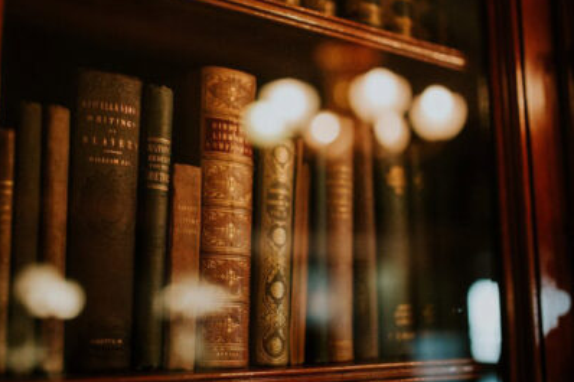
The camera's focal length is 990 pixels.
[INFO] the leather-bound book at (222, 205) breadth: 3.9 centimetres
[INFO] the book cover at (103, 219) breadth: 4.7 centimetres
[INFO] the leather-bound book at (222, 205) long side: 24.0 centimetres
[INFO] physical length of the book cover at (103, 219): 22.1 centimetres
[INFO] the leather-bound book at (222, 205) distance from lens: 78.6 centimetres
